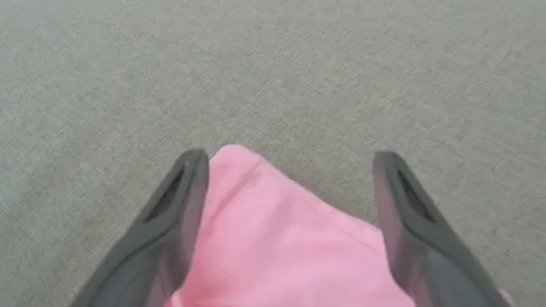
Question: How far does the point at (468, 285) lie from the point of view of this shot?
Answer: Close to 7.2 centimetres.

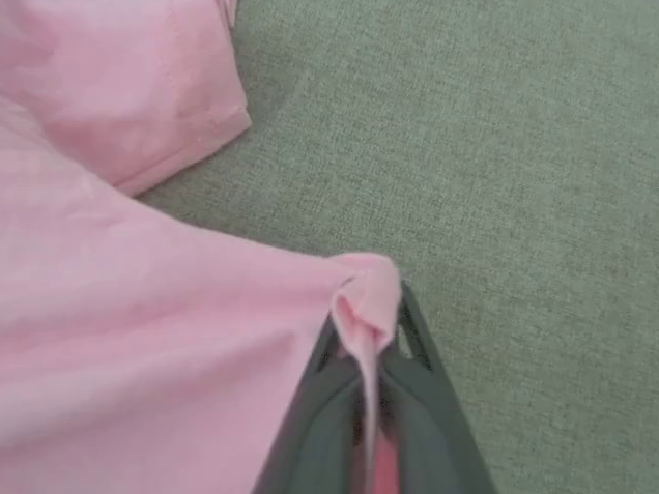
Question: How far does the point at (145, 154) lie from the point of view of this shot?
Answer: Close to 18.0 centimetres.

